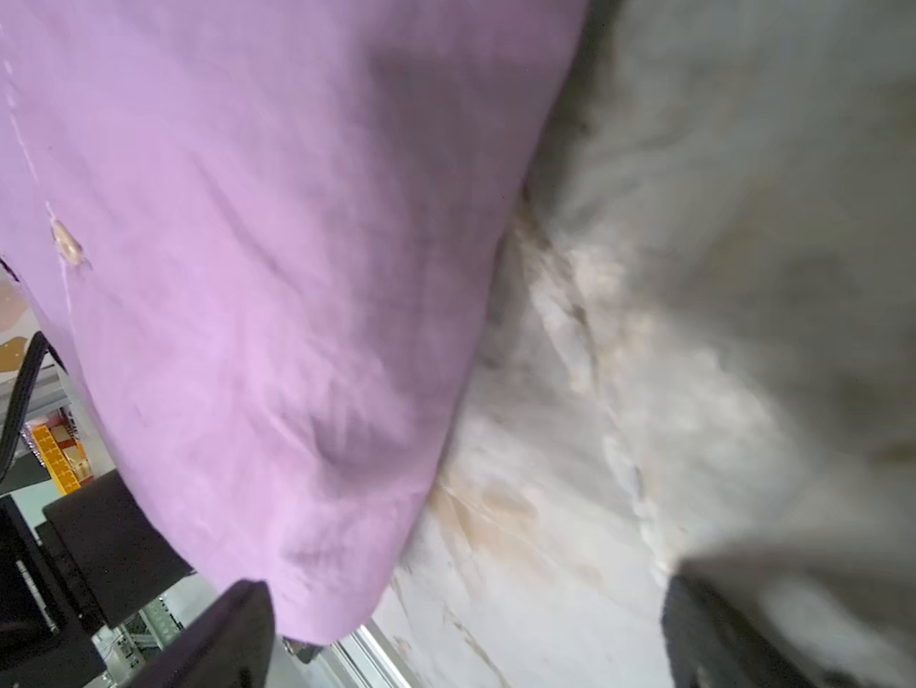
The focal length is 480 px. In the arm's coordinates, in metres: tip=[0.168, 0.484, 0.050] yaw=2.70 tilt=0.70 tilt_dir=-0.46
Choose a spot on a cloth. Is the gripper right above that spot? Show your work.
Cloth: pixel (249, 94)
Spot straight below the gripper: (547, 522)
Error right in the picture ≈ -0.024 m
Error up in the picture ≈ 0.085 m
Picture right, in the arm's axes = (cos(yaw), sin(yaw)) = (cos(2.70), sin(2.70)) = (-0.904, 0.427)
Picture up, in the arm's axes = (-sin(yaw), cos(yaw)) = (-0.427, -0.904)
Move = error right · picture right + error up · picture up = -0.024 · (-0.904, 0.427) + 0.085 · (-0.427, -0.904) = (-0.015, -0.087) m
New position = tip + move = (0.168, 0.484) + (-0.015, -0.087) = (0.153, 0.397) m
Length of the move = √((-0.015)² + (-0.087)²) = 0.088 m
Lined up (within 0.02 m)? 0.088 ≥ 0.02, so no
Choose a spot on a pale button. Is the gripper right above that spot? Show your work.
Pale button: pixel (67, 244)
Spot straight below the gripper: (547, 522)
Error right in the picture ≈ -0.152 m
Error up in the picture ≈ 0.042 m
Picture right, in the arm's axes = (cos(yaw), sin(yaw)) = (cos(2.70), sin(2.70)) = (-0.904, 0.427)
Picture up, in the arm's axes = (-sin(yaw), cos(yaw)) = (-0.427, -0.904)
Move = error right · picture right + error up · picture up = -0.152 · (-0.904, 0.427) + 0.042 · (-0.427, -0.904) = (0.119, -0.103) m
New position = tip + move = (0.168, 0.484) + (0.119, -0.103) = (0.287, 0.381) m
Length of the move = √(0.119² + (-0.103)²) = 0.157 m
Lined up (within 0.02 m)? 0.157 ≥ 0.02, so no
